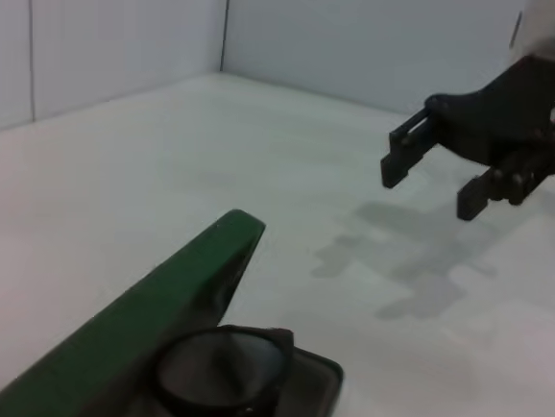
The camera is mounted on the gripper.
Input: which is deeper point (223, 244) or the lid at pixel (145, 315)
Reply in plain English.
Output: For point (223, 244) versus the lid at pixel (145, 315), the deeper object is point (223, 244).
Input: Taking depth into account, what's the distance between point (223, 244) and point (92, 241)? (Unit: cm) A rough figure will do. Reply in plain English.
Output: Taking depth into account, point (223, 244) and point (92, 241) are 17 cm apart.
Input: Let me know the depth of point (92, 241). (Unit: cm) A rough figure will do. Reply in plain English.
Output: In this image, the depth of point (92, 241) is roughly 37 cm.
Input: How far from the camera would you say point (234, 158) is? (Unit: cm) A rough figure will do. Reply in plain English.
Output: The camera's distance to point (234, 158) comes out to 54 cm.
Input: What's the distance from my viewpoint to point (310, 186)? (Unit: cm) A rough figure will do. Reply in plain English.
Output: From where the picture was taken, point (310, 186) is about 51 cm away.
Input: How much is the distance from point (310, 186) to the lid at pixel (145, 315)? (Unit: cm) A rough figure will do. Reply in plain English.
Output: The straight-line distance between point (310, 186) and the lid at pixel (145, 315) is 34 cm.
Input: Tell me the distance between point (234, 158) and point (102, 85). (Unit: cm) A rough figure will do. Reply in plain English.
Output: A straight line from point (234, 158) to point (102, 85) would be 17 cm long.
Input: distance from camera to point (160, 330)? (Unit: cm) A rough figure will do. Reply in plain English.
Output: Point (160, 330) is at a depth of 18 cm.
